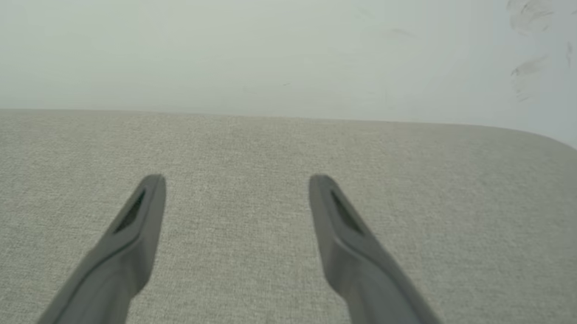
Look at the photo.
[request] Find which of point (532, 312) and point (224, 96) lies farther from the camera.
[reply] point (224, 96)
[request] Now determine: point (401, 33) or point (541, 269), which is farther from the camera?
[reply] point (401, 33)
[request] Which sits further from the lens, point (315, 108) or point (227, 10)?
[reply] point (315, 108)
[request] depth of point (258, 38)
I need it in mm.
[reply] 574
[request] dist point (224, 96) to point (315, 108) (mm)?
[reply] 160
